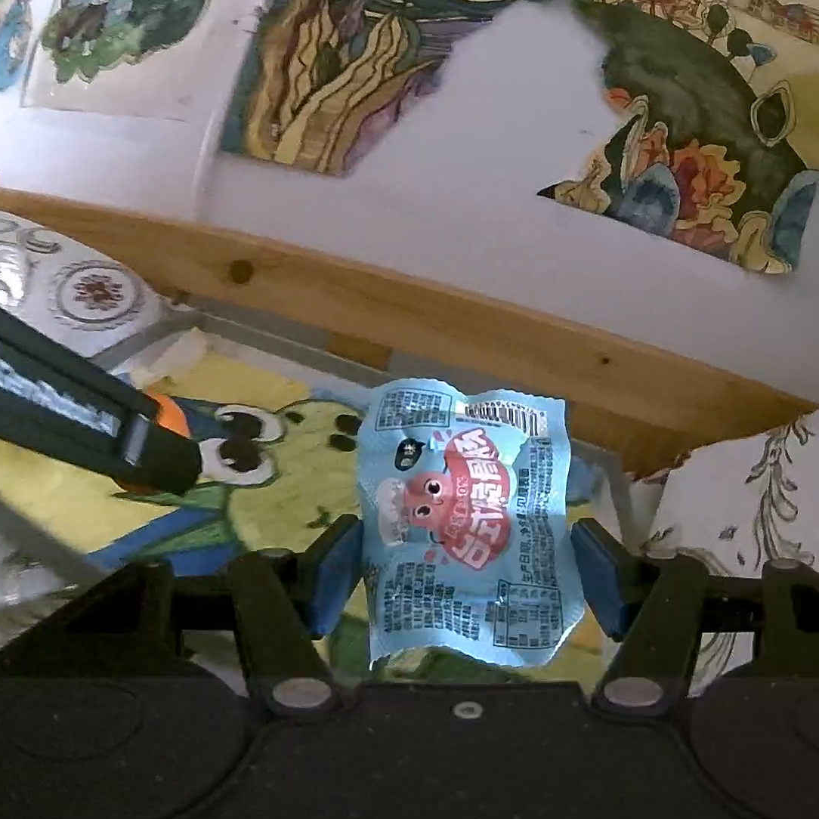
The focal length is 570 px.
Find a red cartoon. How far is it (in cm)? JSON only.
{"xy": [460, 505], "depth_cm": 14.0}
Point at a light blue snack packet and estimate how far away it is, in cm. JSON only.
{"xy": [468, 557], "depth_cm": 13.1}
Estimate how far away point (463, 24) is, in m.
0.412
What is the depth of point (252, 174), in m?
0.456
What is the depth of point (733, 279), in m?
0.451
